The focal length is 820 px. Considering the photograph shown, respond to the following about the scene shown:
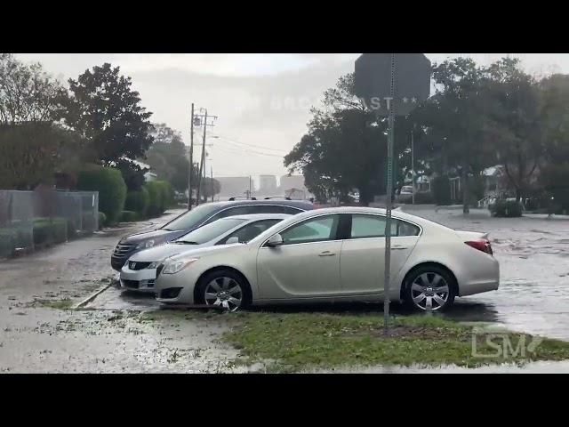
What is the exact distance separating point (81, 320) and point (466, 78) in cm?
4594

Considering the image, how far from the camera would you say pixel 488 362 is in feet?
25.2

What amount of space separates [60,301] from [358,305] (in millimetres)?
4738

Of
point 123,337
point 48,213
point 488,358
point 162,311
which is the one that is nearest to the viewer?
point 488,358

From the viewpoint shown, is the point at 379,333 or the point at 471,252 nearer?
the point at 379,333

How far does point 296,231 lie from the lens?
11.5m

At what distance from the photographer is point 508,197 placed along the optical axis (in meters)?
58.5

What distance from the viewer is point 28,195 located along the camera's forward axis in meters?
23.8

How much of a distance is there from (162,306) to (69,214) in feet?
67.8

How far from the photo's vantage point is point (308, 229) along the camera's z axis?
37.7 feet

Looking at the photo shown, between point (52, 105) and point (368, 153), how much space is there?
21226mm

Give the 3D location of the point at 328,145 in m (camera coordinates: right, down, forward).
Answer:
(2.92, -4.52, 54.56)

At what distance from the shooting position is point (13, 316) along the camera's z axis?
11.2 m

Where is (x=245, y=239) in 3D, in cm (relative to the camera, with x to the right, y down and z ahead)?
(-61, 41, 1288)

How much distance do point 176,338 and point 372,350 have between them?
2.44m

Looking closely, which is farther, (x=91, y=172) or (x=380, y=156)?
(x=380, y=156)

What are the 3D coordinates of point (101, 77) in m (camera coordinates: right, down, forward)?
(-12.83, -9.52, 57.69)

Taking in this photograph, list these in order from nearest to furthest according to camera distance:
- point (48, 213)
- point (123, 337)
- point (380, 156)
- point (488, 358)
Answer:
1. point (488, 358)
2. point (123, 337)
3. point (48, 213)
4. point (380, 156)

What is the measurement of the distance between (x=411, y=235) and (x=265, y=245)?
2.05 m

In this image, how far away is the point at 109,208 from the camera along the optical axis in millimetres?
43094

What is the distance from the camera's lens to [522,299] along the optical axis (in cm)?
1292

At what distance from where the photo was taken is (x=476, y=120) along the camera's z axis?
5334cm

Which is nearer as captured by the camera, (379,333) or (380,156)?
(379,333)
